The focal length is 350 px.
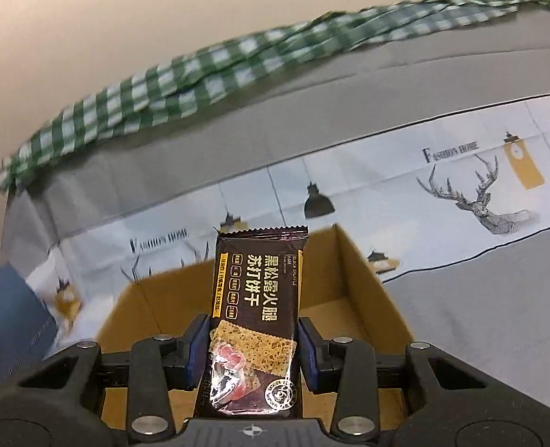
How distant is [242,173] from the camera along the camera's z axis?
2.195ft

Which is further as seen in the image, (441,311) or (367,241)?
(367,241)

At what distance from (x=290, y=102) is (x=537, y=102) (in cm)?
59.0

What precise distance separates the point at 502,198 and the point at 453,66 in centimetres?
30.1

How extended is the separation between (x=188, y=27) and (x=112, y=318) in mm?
706

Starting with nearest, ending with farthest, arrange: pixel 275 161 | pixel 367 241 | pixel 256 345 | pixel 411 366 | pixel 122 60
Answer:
pixel 411 366, pixel 256 345, pixel 367 241, pixel 275 161, pixel 122 60

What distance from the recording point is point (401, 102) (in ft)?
2.116

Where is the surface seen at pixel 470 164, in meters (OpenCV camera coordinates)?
(0.391, -0.120, 0.613)

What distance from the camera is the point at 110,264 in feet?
2.209

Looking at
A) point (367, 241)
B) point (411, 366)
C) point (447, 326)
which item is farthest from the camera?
point (367, 241)

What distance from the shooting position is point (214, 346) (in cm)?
12.4

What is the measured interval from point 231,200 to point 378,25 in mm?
484

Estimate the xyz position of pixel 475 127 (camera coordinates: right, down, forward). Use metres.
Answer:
(0.418, -0.203, 0.623)

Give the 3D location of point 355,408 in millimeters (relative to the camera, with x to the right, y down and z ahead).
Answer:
(17, 37, 62)

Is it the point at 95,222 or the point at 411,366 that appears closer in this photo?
the point at 411,366

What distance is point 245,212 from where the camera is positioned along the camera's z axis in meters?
0.665

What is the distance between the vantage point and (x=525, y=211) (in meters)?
0.529

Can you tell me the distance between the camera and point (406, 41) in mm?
635

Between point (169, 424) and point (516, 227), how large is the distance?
0.624 metres

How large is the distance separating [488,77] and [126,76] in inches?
34.02

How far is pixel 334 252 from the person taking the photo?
42.4 centimetres

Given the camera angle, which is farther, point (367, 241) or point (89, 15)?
point (89, 15)

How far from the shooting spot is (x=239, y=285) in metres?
0.144
